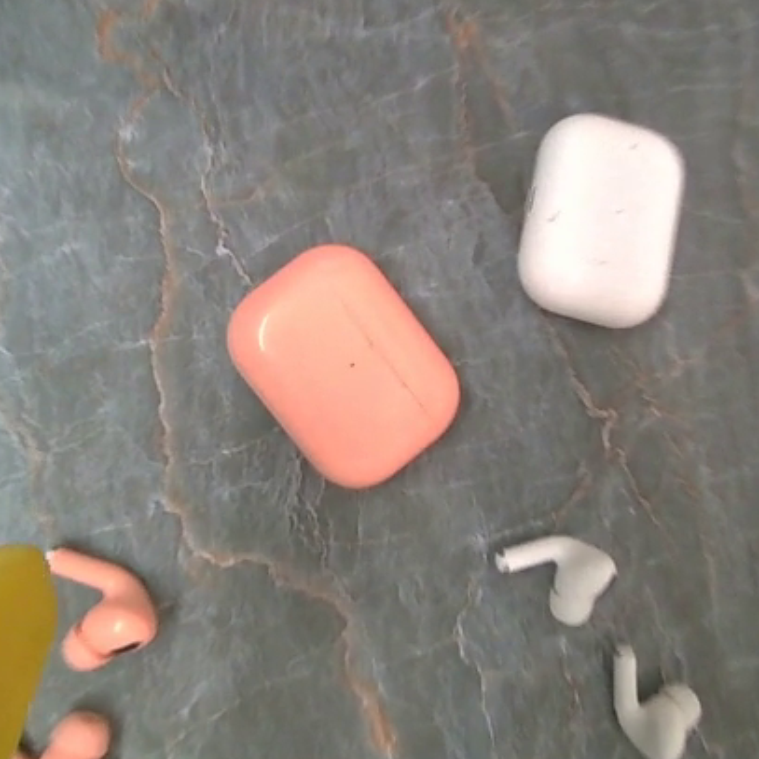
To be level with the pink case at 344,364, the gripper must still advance 9 cm.
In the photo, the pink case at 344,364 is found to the left of the gripper.
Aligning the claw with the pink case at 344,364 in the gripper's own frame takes 2 cm to the left and 2 cm down.
